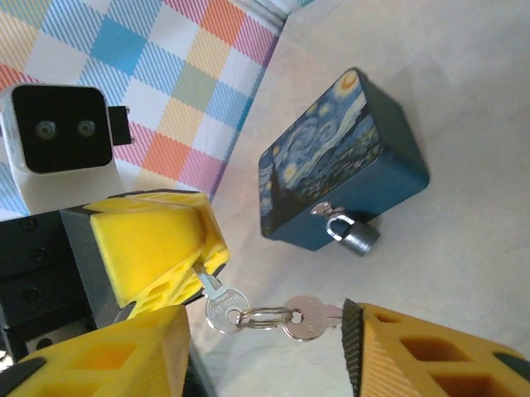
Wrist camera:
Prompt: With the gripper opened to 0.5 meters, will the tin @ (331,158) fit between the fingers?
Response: yes

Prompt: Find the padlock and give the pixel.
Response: (355,236)

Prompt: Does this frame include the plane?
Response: no

